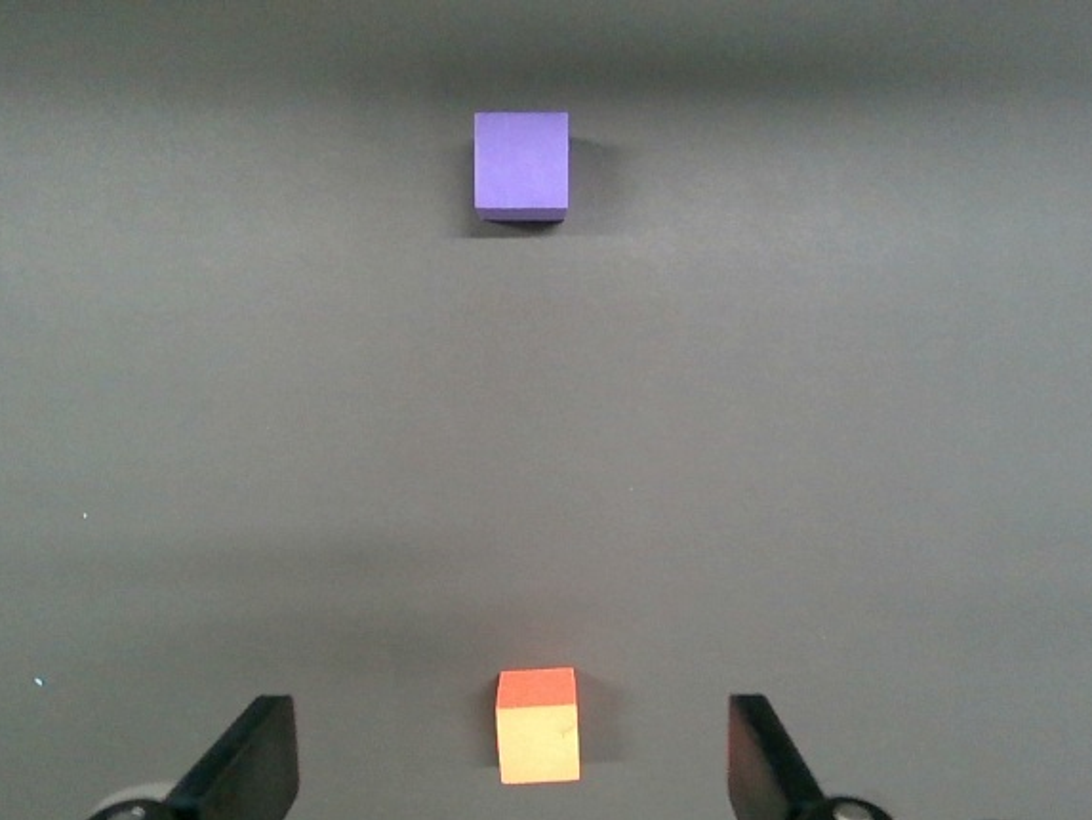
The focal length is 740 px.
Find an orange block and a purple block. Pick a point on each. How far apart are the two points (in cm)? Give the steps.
Orange block: at (538, 725), depth ≈ 55.5 cm
Purple block: at (519, 161), depth ≈ 48.6 cm
Offset in the image plane ≈ 39.8 cm
Depth offset = 55.5 - 48.6 = 6.9 cm
Total distance = √(offset in the image plane² + depth offset²) = √(39.8² + 6.9²) = 40.4 cm
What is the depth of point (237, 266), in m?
0.55
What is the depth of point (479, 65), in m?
0.53
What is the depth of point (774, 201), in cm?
54.3
